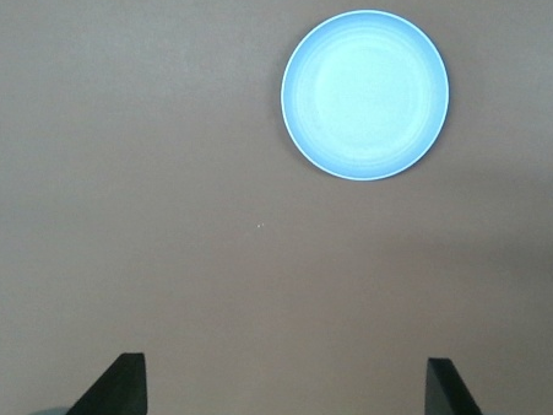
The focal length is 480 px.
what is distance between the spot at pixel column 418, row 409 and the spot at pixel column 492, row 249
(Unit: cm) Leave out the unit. 25.2
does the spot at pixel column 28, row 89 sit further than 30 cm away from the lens Yes
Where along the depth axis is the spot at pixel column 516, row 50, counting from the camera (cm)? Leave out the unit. 54.2
